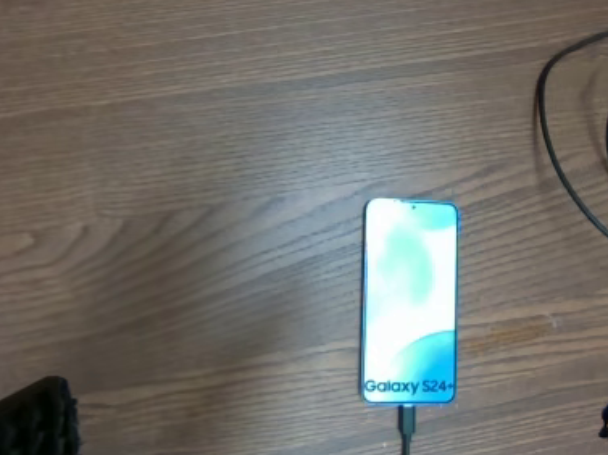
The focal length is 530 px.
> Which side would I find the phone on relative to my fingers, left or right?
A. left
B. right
B.
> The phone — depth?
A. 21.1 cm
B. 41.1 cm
B.
